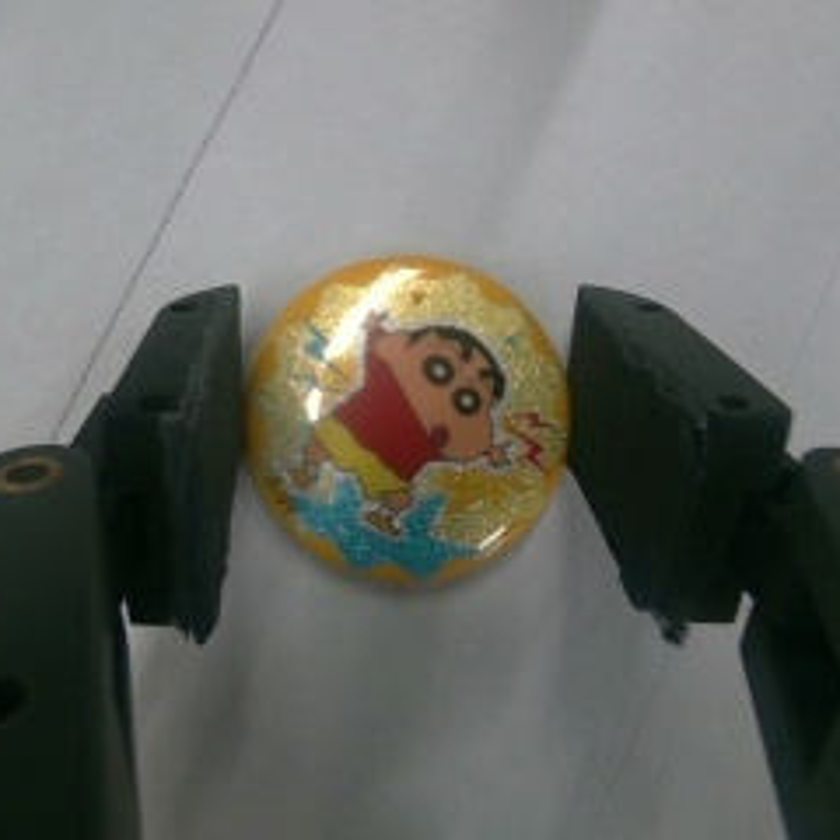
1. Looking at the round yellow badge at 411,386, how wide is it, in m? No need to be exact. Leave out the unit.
0.04
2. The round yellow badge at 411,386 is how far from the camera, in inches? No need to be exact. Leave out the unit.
4
